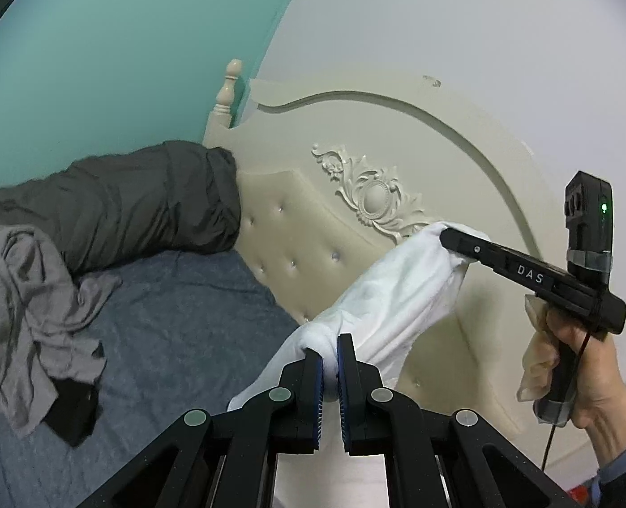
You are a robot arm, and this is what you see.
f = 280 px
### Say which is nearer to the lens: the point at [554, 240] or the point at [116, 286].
The point at [554, 240].

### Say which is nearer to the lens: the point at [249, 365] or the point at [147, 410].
The point at [147, 410].

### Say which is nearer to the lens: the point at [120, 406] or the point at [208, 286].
The point at [120, 406].

